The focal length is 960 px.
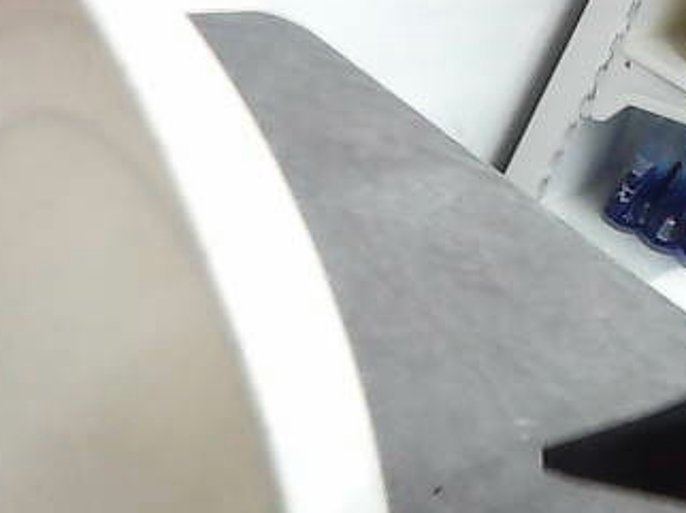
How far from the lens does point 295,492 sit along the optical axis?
0.278 ft

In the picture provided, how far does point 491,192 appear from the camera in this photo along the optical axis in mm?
879

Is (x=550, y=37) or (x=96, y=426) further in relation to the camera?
(x=550, y=37)

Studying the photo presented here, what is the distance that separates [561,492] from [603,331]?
20.7cm

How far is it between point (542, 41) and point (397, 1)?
37.8cm

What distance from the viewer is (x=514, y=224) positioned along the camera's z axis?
0.844 meters

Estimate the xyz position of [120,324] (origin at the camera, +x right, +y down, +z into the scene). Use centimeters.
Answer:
(-3.8, 1.2, 16.7)

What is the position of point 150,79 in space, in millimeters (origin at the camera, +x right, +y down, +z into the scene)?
(-17, -16, 90)

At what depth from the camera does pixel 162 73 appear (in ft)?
0.301

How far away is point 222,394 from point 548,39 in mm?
1407

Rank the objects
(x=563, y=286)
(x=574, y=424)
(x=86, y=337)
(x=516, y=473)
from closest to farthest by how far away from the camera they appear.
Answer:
(x=86, y=337) < (x=516, y=473) < (x=574, y=424) < (x=563, y=286)

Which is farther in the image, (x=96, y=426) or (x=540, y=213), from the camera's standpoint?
(x=540, y=213)

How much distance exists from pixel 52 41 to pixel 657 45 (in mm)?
1531

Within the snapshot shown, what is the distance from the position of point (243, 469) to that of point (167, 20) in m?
0.072

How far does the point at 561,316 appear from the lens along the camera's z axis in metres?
0.747

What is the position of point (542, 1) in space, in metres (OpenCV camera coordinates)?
(0.280, -0.358, 1.387)

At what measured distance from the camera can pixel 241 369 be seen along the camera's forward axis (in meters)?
0.085

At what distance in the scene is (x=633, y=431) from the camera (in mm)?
336

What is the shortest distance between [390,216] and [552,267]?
14.5 cm

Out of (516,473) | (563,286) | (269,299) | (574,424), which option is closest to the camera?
(269,299)

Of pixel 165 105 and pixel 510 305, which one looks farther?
pixel 510 305

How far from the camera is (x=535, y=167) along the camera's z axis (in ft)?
5.314

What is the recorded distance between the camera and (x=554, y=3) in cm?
141.5
